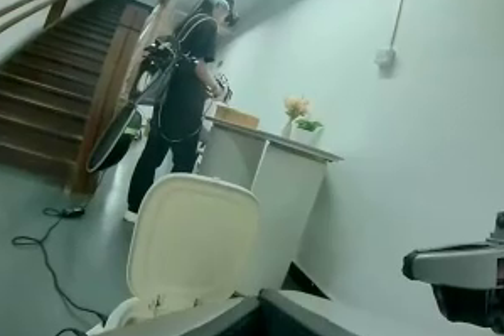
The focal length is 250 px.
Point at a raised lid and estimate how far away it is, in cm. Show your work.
Location: (189, 237)
Opposite edges: (132, 242), (253, 256)
Span in pixels = √((253 - 132)² + (256 - 242)²) = 122 px
Physical span ≈ 20.9 cm
Depth = focal length × physical span / span in pixels = 250 × 20.9 / 122 = 42.8 cm
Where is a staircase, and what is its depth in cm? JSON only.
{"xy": [34, 80], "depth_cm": 213.4}
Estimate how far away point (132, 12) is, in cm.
150.9
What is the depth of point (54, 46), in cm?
251.0
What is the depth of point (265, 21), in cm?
313.4
